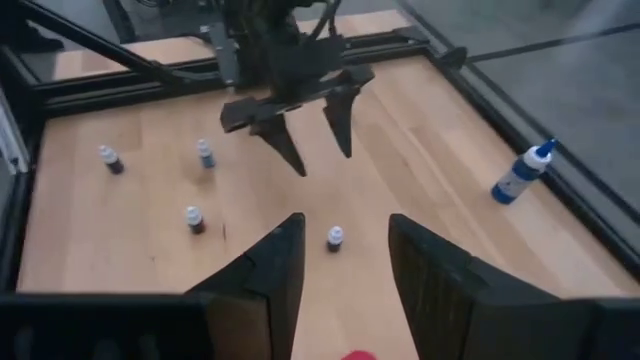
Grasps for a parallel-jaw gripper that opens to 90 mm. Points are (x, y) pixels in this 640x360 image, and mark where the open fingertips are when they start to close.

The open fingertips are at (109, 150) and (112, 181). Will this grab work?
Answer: Yes

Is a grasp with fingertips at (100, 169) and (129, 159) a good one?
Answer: Yes

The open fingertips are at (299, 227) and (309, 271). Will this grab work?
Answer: No

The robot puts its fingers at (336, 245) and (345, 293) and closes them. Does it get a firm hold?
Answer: No

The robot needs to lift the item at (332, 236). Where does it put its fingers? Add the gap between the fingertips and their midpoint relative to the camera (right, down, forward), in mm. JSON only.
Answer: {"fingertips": [[319, 239], [347, 246]], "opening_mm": 37, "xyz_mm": [18, 81, 411]}

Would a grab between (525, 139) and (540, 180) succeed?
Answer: Yes

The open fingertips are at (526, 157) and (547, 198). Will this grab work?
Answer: No

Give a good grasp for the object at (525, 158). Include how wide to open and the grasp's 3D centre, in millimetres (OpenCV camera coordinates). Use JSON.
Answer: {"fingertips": [[529, 143], [543, 177]], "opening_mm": 58, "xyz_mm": [280, -26, 416]}

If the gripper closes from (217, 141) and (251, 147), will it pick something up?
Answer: No

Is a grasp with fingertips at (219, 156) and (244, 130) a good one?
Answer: No

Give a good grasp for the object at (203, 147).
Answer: [[194, 162], [219, 154]]

